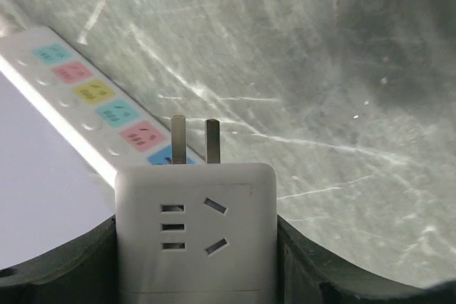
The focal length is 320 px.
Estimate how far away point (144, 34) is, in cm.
28.2
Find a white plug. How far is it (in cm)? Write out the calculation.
Pixel: (196, 210)
Opposite edges: (116, 224), (277, 219)
Apparent size = sqrt((277 - 116)**2 + (224 - 219)**2) = 161 px
Actual size ~ 5.5 cm
Distance = focal length * actual size / apparent size = 320 * 5.5 / 161 = 10.9 cm
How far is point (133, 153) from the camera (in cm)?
30.5
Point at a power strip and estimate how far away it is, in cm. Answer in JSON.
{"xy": [118, 136], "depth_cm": 31.4}
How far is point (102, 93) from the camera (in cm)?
34.9
